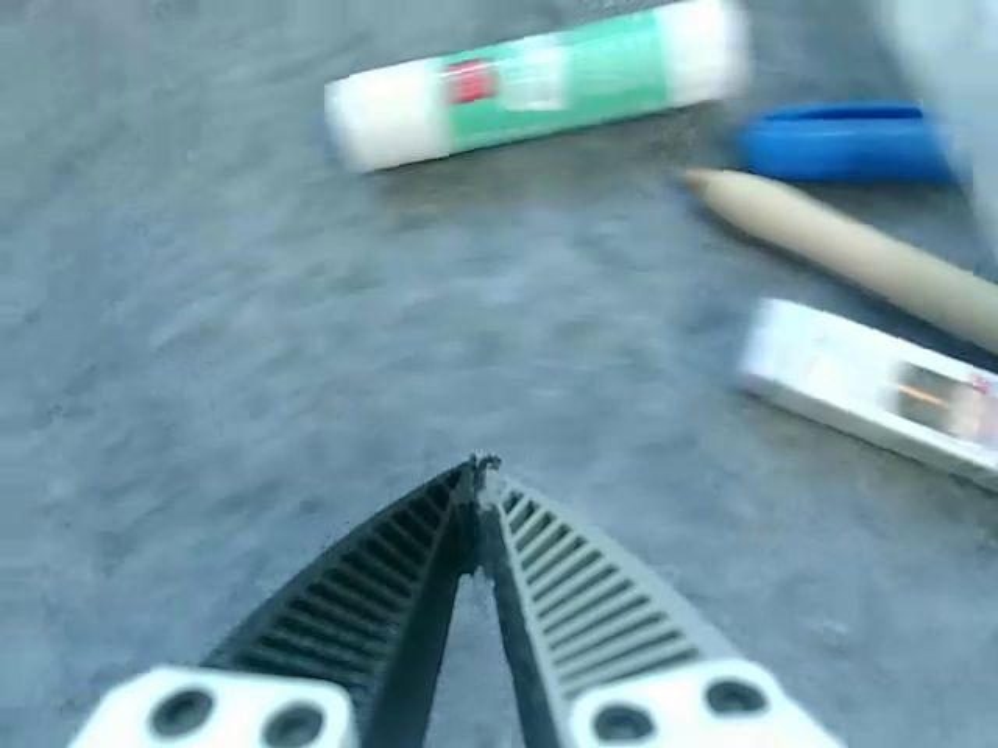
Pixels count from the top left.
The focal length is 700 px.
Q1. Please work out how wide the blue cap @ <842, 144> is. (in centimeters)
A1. 1.6 cm

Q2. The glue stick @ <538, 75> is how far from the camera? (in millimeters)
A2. 152 mm

